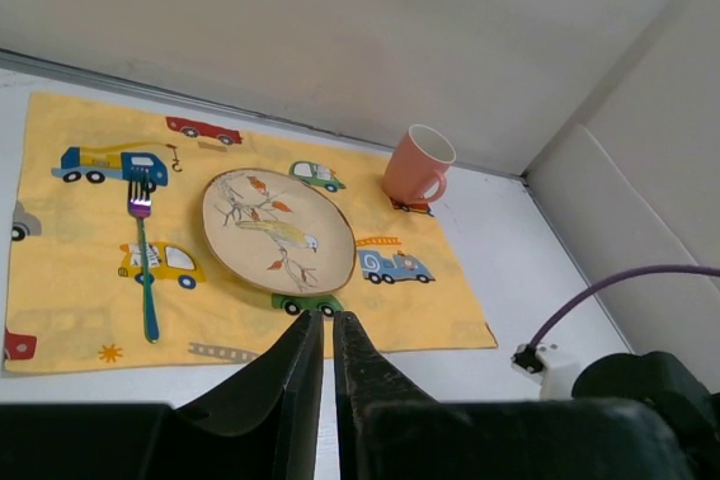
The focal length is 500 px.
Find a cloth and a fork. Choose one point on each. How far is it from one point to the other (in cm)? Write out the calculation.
Cloth: pixel (75, 320), depth ≈ 43.6 cm
Fork: pixel (140, 206), depth ≈ 54.3 cm
Offset across the image ≈ 11.4 cm
Depth offset = 54.3 - 43.6 = 10.7 cm
Straight-line distance = sqrt(offset across the image^2 + depth offset^2) = sqrt(11.4^2 + 10.7^2) = 15.6 cm
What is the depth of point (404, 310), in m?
0.63
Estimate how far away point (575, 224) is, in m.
0.99
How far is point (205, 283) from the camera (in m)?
0.52
